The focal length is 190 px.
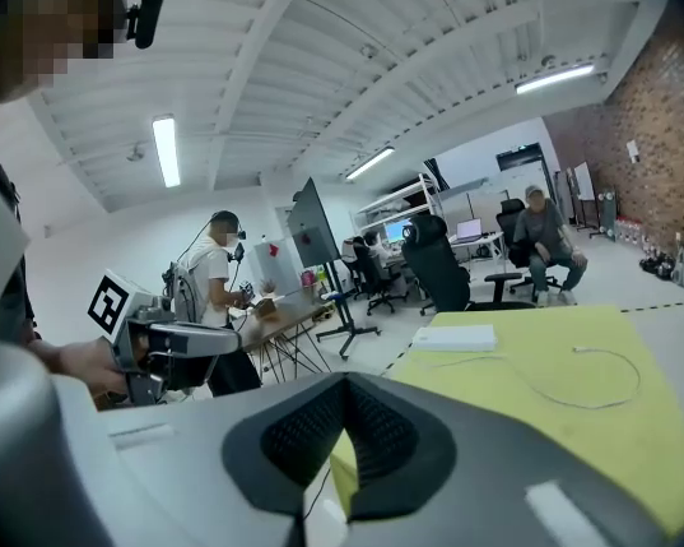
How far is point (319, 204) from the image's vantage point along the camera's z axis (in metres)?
1.476

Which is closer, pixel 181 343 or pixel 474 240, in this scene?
pixel 181 343

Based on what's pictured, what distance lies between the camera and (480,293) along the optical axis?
2247mm

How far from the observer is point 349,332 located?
2.301 metres

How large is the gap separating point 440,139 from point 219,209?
4186mm

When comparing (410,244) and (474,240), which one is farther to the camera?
(474,240)

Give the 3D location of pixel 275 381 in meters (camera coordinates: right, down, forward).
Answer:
(-0.694, 1.118, 1.779)

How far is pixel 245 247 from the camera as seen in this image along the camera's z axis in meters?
2.990

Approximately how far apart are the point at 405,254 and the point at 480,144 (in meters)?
7.605

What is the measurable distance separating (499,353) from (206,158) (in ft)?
11.306

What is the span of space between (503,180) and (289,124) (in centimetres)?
424.8

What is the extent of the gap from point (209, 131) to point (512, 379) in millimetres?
2911

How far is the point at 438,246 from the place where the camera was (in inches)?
45.07

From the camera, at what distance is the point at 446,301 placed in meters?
0.991

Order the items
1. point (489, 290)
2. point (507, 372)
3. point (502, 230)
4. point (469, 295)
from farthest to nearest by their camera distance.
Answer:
point (489, 290)
point (502, 230)
point (469, 295)
point (507, 372)

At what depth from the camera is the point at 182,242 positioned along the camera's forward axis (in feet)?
7.855

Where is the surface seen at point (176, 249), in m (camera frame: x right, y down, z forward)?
(-2.435, -0.364, 2.328)

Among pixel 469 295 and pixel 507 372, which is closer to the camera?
pixel 507 372

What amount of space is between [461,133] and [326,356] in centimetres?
431.1

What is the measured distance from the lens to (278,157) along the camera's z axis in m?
2.945

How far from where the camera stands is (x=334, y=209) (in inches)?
166.78

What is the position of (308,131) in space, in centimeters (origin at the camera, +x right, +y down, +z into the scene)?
(-50.7, -210.9, 248.4)

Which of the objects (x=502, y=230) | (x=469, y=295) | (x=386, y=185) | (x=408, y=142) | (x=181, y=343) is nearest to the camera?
(x=181, y=343)
